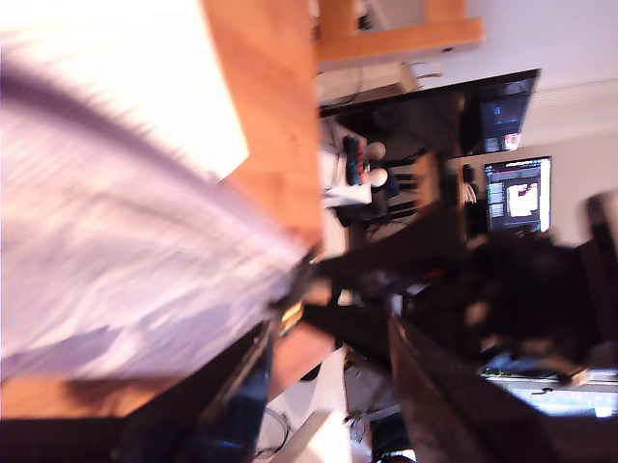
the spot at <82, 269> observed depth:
4.9 inches.
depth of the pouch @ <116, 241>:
4.7 inches.
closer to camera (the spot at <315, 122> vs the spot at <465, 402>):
The spot at <465, 402>.
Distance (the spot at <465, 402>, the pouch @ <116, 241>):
3.8 inches.
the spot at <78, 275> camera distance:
4.9 inches.
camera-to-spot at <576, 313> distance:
7.7 inches.
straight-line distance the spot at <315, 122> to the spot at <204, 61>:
7.6 inches.
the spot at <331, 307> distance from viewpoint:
7.8 inches.
